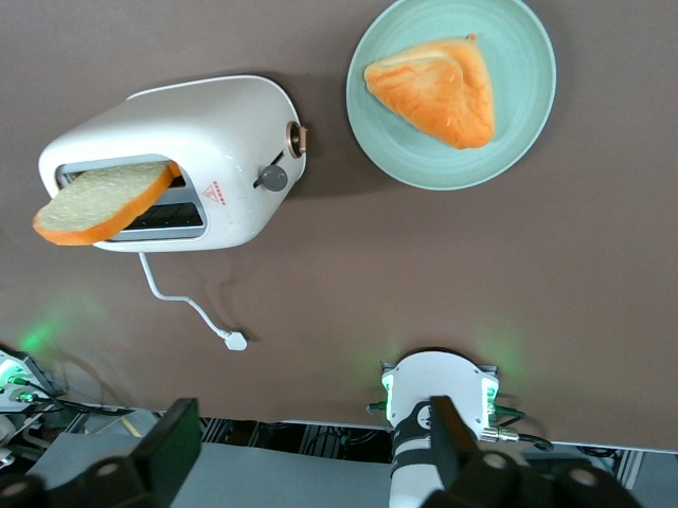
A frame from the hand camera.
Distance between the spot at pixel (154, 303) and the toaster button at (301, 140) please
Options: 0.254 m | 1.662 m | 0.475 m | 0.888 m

0.475 m

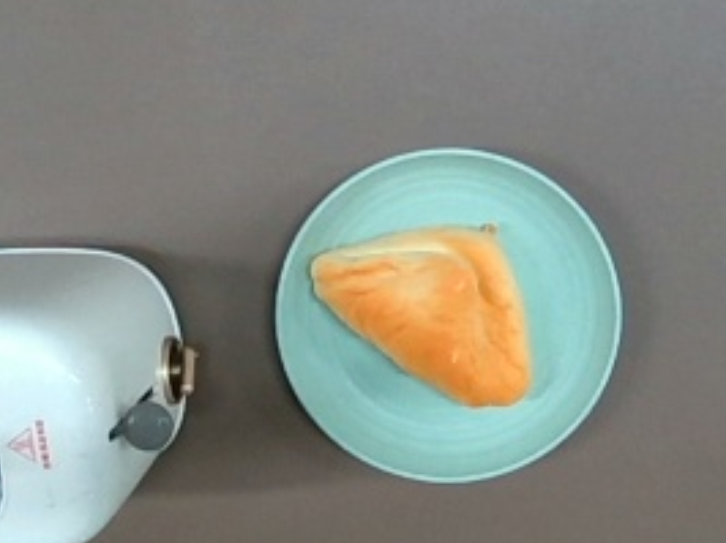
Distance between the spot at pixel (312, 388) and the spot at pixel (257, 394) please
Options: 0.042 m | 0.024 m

0.042 m

